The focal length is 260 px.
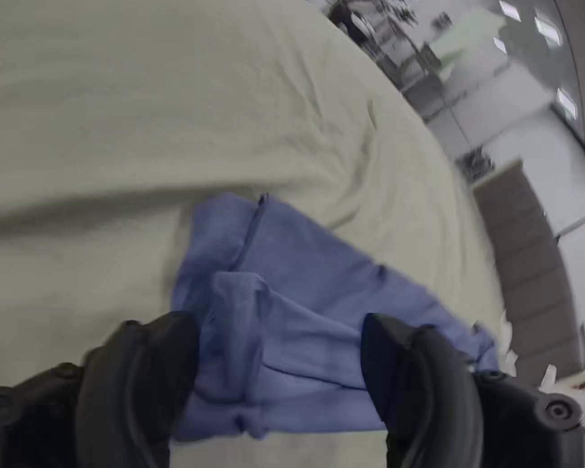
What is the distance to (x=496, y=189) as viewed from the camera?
1.126 m

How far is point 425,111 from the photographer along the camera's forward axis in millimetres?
3237

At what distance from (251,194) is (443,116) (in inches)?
149.88

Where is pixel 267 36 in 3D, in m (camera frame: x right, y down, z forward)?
(-0.035, -0.296, 0.308)

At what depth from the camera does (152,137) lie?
0.138 meters

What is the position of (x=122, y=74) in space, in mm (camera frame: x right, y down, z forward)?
(-123, -111, 133)

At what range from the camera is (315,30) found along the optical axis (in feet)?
1.635

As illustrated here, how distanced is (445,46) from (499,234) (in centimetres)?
361.7

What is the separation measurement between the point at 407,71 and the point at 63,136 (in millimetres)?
5178

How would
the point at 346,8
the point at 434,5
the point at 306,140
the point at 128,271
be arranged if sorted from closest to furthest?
the point at 128,271 → the point at 306,140 → the point at 346,8 → the point at 434,5

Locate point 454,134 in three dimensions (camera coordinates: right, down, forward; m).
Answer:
(2.062, -1.183, 2.666)

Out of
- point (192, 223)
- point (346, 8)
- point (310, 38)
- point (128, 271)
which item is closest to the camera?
point (128, 271)

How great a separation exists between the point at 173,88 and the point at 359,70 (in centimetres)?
59.3

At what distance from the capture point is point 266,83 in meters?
0.249

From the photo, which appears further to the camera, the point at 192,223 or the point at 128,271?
the point at 192,223

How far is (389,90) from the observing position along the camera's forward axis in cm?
77.8

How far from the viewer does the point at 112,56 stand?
0.424 feet

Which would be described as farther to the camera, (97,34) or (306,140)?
(306,140)

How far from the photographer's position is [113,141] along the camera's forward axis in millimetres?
119

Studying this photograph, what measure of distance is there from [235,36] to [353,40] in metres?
3.850

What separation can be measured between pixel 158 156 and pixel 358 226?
0.654ft

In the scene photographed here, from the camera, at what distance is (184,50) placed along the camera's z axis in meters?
0.183

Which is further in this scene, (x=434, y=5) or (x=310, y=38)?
(x=434, y=5)
